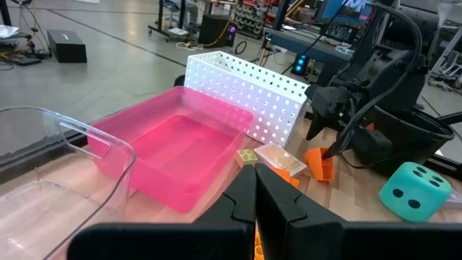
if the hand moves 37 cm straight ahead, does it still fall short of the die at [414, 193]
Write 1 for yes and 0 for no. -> 0
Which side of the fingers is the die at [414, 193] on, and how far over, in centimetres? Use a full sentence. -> Measured left/right from the fingertips, the die at [414, 193] sits 30.3 cm to the right.
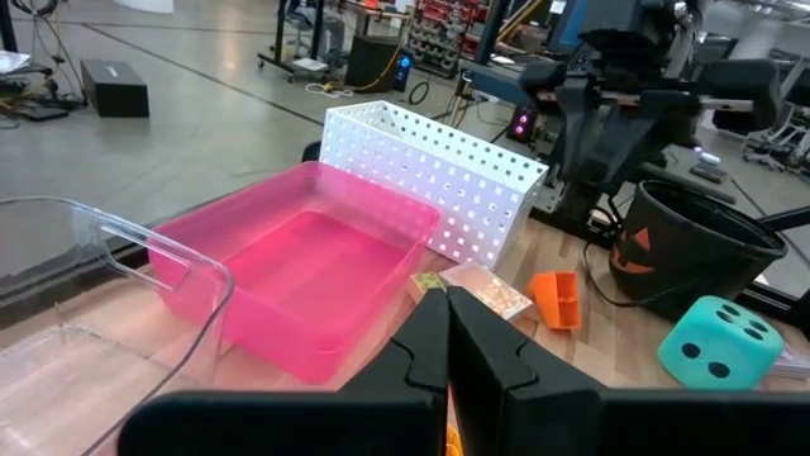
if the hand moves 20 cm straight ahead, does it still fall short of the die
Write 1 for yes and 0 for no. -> 1
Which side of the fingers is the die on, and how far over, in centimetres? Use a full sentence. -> Measured left/right from the fingertips, the die sits 29.9 cm to the right.
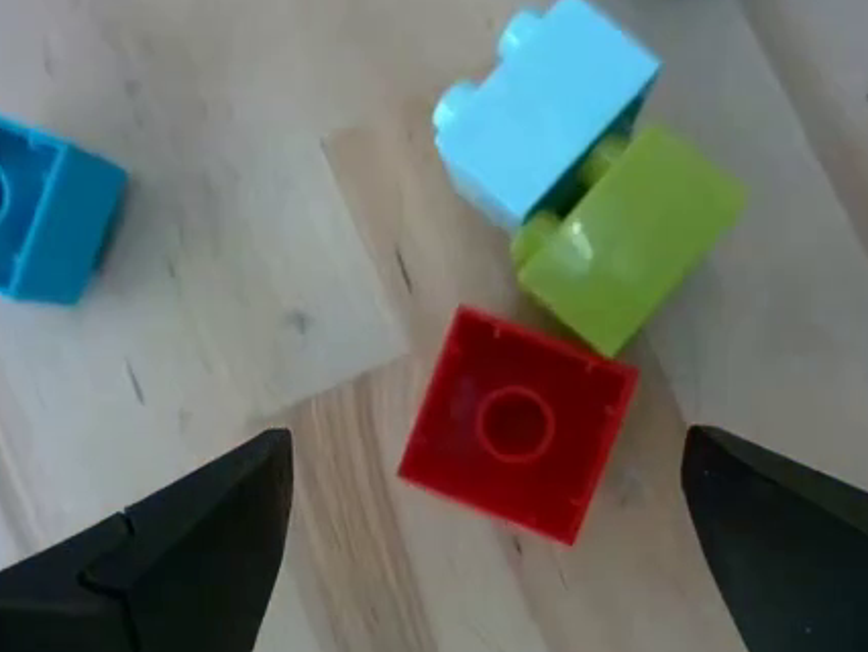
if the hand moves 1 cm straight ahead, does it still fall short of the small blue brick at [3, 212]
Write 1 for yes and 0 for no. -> 1
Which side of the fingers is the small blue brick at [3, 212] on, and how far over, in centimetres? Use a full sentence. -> Measured left/right from the fingertips, the small blue brick at [3, 212] sits 9.2 cm to the left.
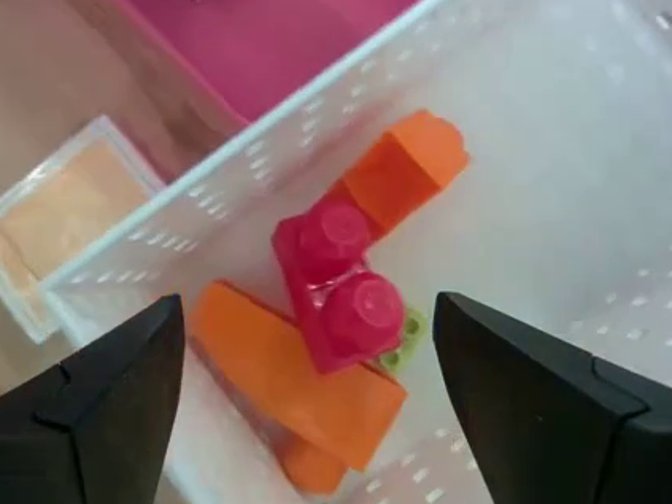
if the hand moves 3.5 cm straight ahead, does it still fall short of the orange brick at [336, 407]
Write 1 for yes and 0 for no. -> 1
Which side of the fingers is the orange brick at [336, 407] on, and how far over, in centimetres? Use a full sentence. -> Measured left/right from the fingertips, the orange brick at [336, 407] sits 1.6 cm to the right.
